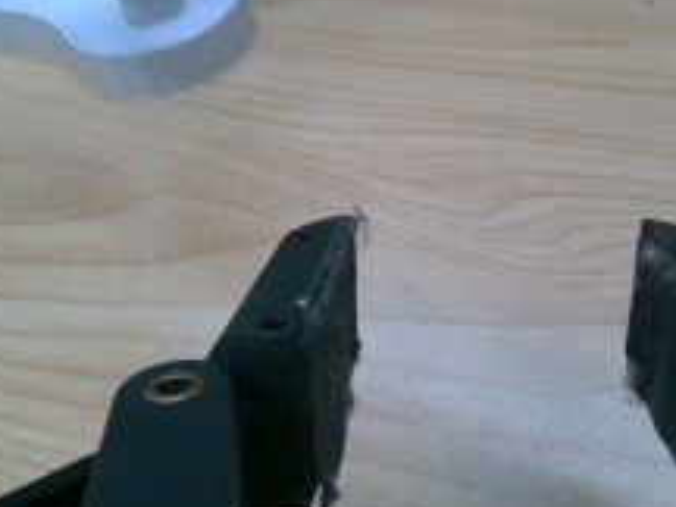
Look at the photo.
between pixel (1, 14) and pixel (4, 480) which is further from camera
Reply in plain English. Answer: Pixel (1, 14), by depth.
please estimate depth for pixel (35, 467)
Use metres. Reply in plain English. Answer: The camera is 0.152m from pixel (35, 467).
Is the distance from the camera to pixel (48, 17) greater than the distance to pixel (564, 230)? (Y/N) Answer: Y
